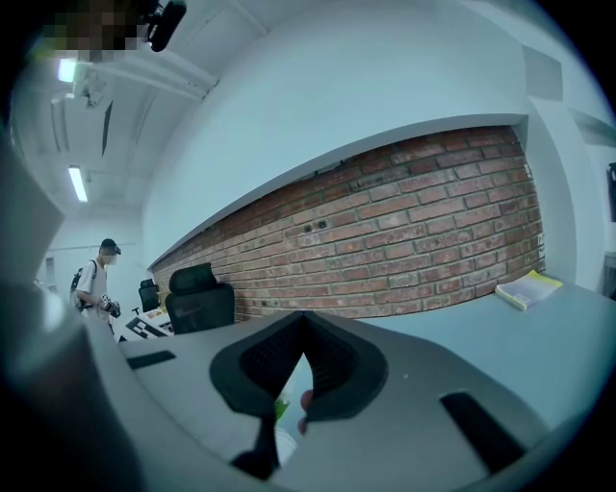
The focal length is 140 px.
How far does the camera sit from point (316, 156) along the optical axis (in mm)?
483

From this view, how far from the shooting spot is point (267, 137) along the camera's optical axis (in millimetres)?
576

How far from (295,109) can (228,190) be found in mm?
523

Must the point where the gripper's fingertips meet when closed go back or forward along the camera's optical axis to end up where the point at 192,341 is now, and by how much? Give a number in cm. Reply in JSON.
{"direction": "back", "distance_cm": 6.0}

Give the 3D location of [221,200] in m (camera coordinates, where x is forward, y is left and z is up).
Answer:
(0.735, 0.474, 0.231)

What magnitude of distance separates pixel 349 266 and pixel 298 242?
10.31 inches

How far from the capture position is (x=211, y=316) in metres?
0.755

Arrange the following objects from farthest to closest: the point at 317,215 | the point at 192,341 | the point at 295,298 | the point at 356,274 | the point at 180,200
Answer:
the point at 180,200
the point at 295,298
the point at 317,215
the point at 356,274
the point at 192,341

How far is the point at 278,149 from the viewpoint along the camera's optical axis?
0.551 meters

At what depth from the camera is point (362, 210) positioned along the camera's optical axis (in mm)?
558

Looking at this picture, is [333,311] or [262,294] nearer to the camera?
[333,311]

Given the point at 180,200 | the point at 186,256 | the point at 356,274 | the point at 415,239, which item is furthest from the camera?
the point at 186,256

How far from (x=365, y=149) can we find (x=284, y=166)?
1.056 feet

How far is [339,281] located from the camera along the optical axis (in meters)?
0.616

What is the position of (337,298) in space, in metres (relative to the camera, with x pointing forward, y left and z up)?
(0.624, -0.140, -0.258)

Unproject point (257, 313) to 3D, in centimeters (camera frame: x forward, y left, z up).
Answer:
(85.8, 31.6, -46.9)

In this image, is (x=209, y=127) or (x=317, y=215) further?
(x=209, y=127)

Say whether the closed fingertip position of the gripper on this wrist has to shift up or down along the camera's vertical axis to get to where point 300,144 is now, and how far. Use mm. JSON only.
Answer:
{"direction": "up", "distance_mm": 432}

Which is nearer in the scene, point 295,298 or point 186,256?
point 295,298

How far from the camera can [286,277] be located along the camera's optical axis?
29.11 inches

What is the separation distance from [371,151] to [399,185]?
188 millimetres

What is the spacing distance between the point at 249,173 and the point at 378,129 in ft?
1.864

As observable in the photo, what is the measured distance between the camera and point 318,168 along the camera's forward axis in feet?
1.867

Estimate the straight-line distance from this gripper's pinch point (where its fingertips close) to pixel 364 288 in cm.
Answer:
54.7

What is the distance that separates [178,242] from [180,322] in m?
0.805

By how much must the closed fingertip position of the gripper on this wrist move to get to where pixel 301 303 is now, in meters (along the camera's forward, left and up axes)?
(0.600, 0.016, -0.262)

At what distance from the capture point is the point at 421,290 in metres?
0.469
